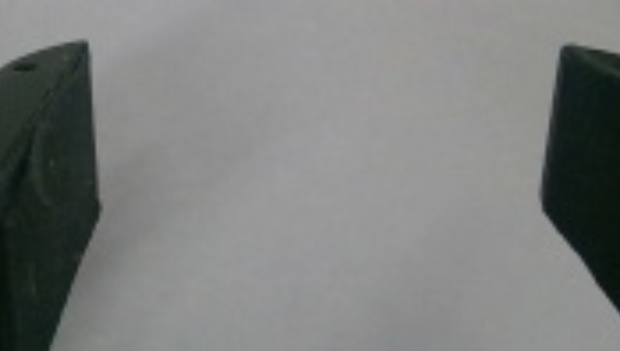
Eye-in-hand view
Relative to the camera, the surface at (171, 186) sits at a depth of 14.5 cm.
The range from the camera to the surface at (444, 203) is 17.8 cm.
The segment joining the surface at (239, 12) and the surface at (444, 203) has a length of 6.3 cm.
